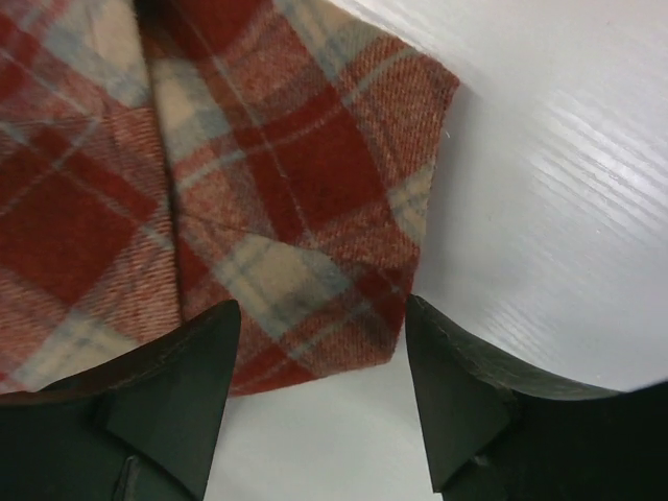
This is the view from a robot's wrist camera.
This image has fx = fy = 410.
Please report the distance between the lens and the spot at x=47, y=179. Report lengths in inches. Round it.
8 in.

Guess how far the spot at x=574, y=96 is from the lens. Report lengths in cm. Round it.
15 cm.

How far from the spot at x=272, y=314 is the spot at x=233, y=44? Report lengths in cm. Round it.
12 cm.

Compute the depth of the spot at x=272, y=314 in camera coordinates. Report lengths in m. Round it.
0.19 m.

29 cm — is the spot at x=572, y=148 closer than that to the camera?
Yep.

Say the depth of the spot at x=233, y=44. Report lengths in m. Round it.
0.18 m.

